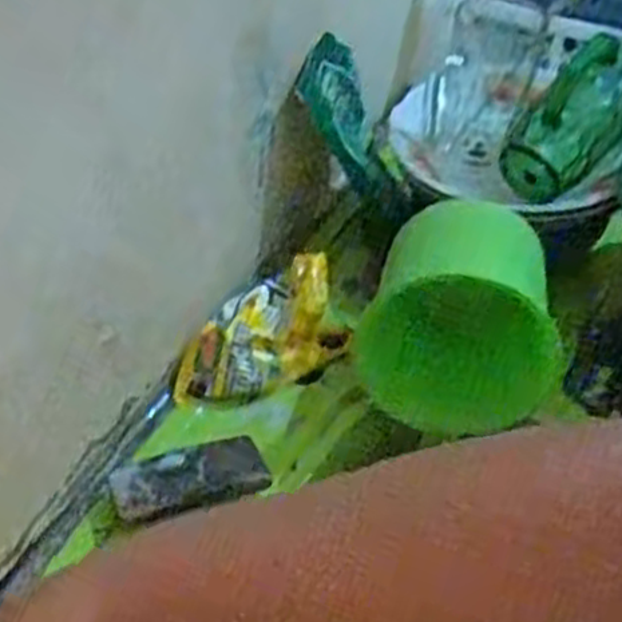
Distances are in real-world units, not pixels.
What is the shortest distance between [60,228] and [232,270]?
264 millimetres

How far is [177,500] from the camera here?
63.2 centimetres

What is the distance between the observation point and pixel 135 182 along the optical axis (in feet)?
2.095

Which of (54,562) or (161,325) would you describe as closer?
(54,562)

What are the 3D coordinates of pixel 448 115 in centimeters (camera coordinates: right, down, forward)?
(11.7, -16.4, 87.3)

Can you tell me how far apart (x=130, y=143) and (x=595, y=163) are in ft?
1.312

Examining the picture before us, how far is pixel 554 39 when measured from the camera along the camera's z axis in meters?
0.941

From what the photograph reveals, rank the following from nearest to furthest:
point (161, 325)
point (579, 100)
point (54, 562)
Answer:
point (54, 562) → point (161, 325) → point (579, 100)

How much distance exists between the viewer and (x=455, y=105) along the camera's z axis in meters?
0.871

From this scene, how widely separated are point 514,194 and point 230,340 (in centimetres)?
29.0

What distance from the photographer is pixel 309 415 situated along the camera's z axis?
2.388 ft

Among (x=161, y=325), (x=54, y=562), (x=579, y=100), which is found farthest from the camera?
(x=579, y=100)

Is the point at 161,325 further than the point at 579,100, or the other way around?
the point at 579,100

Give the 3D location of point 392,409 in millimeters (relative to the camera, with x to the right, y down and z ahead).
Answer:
(61, 76, 734)

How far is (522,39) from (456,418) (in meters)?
0.403

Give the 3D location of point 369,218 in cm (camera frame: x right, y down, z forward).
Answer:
(4.9, -7.6, 85.6)

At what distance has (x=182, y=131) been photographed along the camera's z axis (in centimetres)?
68.0

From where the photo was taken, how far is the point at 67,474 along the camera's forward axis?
0.642 metres

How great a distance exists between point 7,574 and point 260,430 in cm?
20.8

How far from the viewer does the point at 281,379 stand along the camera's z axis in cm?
72.9

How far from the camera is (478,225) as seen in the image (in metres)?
0.770

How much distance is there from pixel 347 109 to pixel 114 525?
40.5 cm
